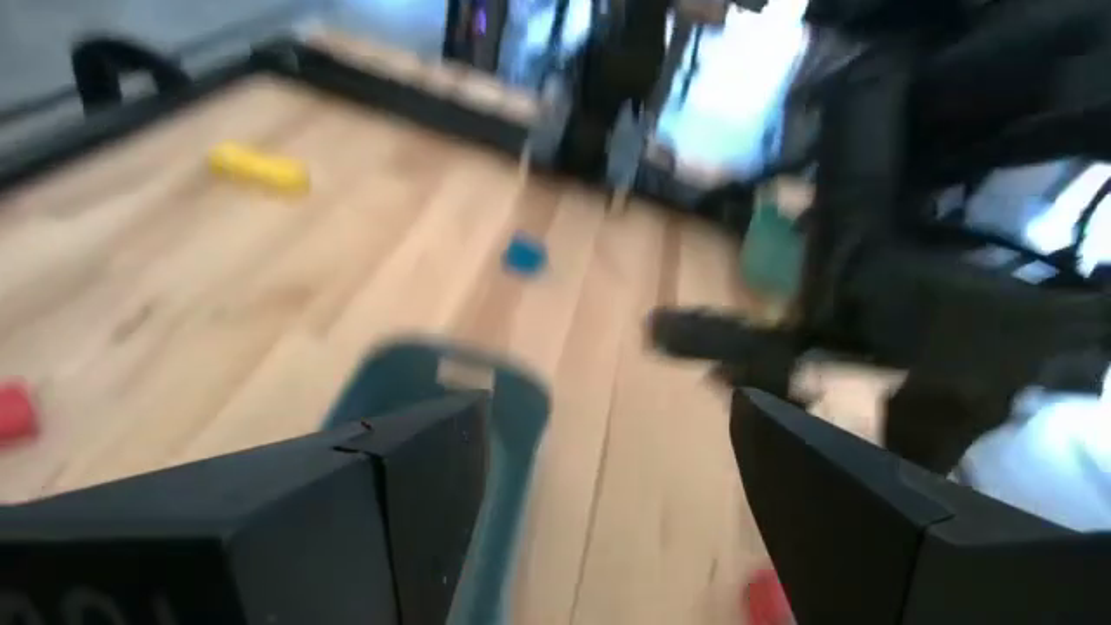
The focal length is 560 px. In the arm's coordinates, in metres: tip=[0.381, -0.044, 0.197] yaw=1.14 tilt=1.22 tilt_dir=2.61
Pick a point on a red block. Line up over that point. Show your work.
Red block: pixel (18, 408)
Where the gripper would land: below the picture
Gap right in the picture ≈ -0.235 m
Gap up in the picture ≈ 0.108 m
Picture right, in the arm's axes = (cos(yaw), sin(yaw)) = (cos(1.14), sin(1.14)) = (0.418, 0.909)
Picture up, in the arm's axes = (-sin(yaw), cos(yaw)) = (-0.909, 0.418)
Move = gap right × picture right + gap up × picture up = -0.235 × (0.418, 0.909) + 0.108 × (-0.909, 0.418) = (-0.196, -0.168) m
Target = tip + move = (0.381, -0.044) + (-0.196, -0.168) = (0.185, -0.212) m
Length of the move = √((-0.196)² + (-0.168)²) = 0.258 m
Lined up before the move (within 0.02 m)? 0.258 ≥ 0.02, so no
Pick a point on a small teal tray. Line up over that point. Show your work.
Small teal tray: pixel (394, 381)
Where the gripper would land: below the picture
Gap right in the picture ≈ -0.061 m
Gap up in the picture ≈ 0.146 m
Picture right, in the arm's axes = (cos(yaw), sin(yaw)) = (cos(1.14), sin(1.14)) = (0.418, 0.909)
Picture up, in the arm's axes = (-sin(yaw), cos(yaw)) = (-0.909, 0.418)
Move = gap right × picture right + gap up × picture up = -0.061 × (0.418, 0.909) + 0.146 × (-0.909, 0.418) = (-0.158, 0.006) m
Target = tip + move = (0.381, -0.044) + (-0.158, 0.006) = (0.223, -0.038) m
Length of the move = √((-0.158)² + 0.006²) = 0.158 m
Lined up before the move (within 0.02 m)? 0.158 ≥ 0.02, so no
